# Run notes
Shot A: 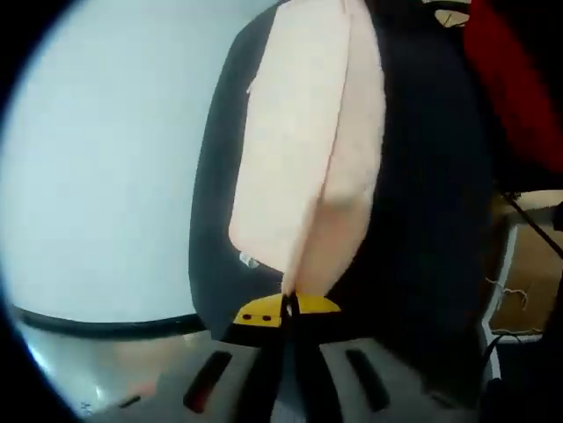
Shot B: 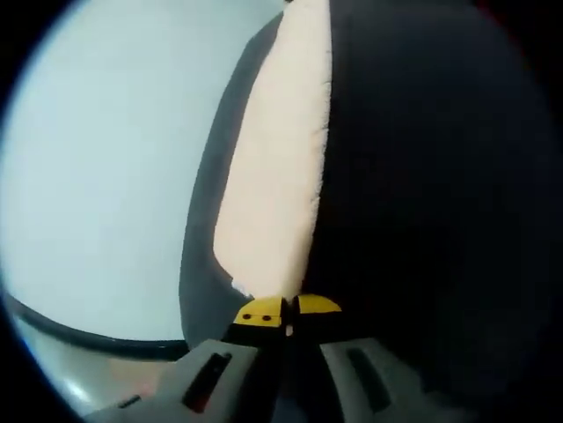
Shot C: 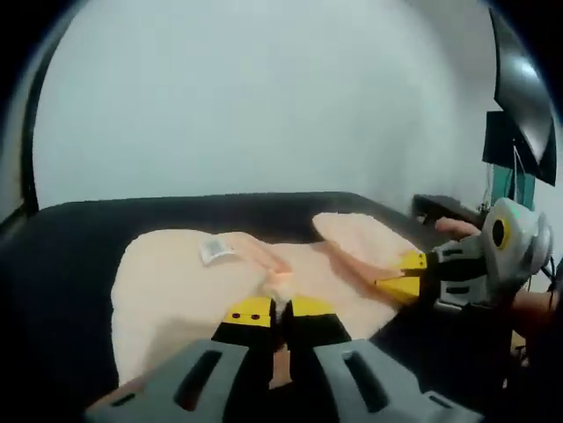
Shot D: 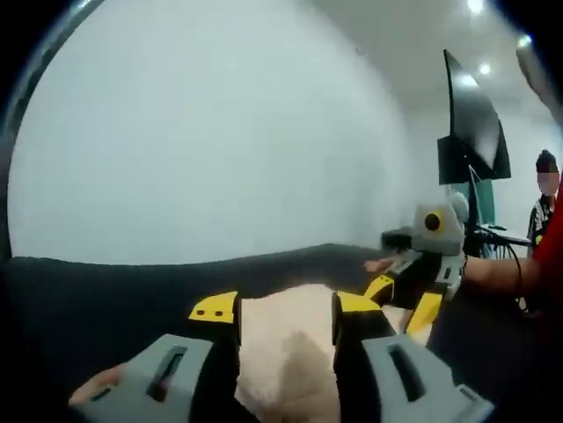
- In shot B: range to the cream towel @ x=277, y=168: 168 mm.
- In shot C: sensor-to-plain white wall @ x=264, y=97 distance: 442 mm.
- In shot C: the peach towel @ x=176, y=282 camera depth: 146 mm.
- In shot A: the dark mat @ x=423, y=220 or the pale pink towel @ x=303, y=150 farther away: The pale pink towel.
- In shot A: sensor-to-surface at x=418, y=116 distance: 138 mm.
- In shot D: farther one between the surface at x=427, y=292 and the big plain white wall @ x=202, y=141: The big plain white wall @ x=202, y=141.
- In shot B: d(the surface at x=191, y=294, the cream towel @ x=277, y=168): 350 mm.
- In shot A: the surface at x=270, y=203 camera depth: 278 mm.
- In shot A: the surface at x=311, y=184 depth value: 229 mm.
